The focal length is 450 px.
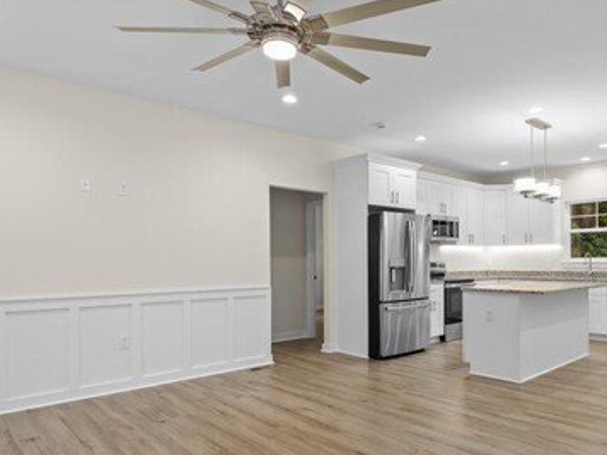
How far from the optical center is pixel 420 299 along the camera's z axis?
6063mm

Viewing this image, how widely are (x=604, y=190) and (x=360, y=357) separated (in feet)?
16.2

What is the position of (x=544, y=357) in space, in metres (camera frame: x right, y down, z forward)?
(2.65, 1.42, 4.54)

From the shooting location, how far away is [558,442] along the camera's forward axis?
2.77 metres

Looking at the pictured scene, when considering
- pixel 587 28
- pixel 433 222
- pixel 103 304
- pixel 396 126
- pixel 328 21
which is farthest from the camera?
pixel 433 222

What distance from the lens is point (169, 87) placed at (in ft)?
15.6

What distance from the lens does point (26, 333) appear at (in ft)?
14.1

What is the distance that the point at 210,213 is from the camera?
5393 mm

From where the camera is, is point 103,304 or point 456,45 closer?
point 456,45

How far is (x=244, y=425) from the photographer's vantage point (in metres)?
3.49

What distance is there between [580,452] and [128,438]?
310 centimetres

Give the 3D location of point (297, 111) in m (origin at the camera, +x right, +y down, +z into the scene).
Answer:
(-0.02, -1.27, 5.22)

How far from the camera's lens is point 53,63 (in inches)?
170

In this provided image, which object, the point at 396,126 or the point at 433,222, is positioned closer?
the point at 396,126

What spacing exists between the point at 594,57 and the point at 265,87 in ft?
9.49

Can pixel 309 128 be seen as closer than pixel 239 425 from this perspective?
No

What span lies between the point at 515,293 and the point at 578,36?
2.30 m

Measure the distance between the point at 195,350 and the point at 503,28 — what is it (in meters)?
4.24

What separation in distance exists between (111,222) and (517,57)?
4.02 meters

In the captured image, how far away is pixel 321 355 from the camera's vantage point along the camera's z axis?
19.9 ft

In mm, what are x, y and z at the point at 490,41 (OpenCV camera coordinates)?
(1431, -1403, 3384)

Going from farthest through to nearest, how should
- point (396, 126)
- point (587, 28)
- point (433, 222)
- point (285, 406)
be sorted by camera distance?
point (433, 222)
point (396, 126)
point (285, 406)
point (587, 28)

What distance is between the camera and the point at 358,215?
6035 millimetres
